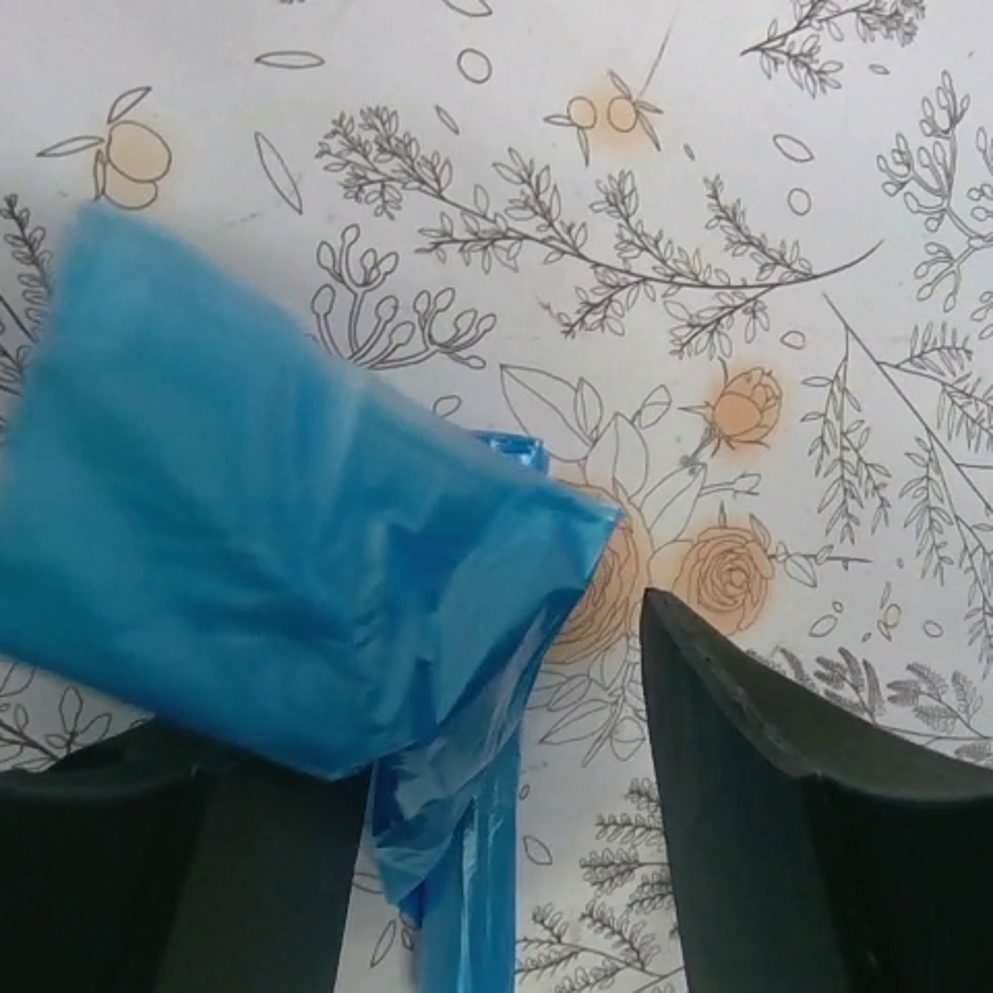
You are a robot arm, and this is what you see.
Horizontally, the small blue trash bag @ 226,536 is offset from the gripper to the left.
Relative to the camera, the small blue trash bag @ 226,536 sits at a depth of 9.2 centimetres.
